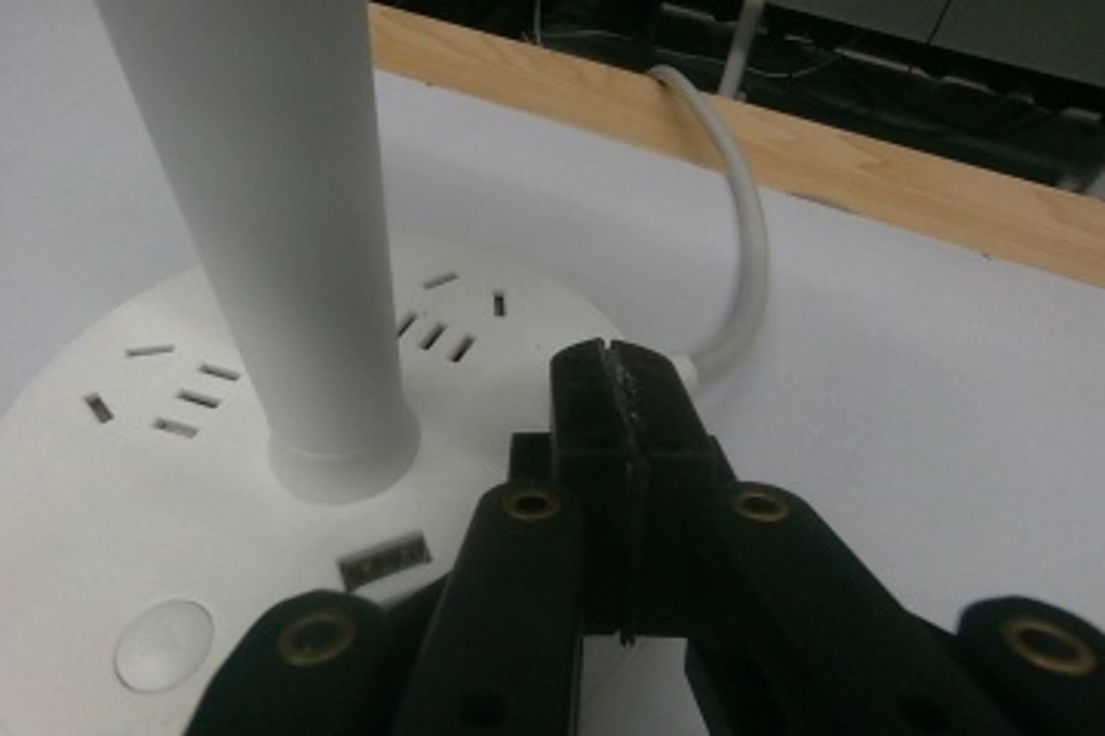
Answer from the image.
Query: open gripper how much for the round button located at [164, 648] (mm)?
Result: around 12 mm
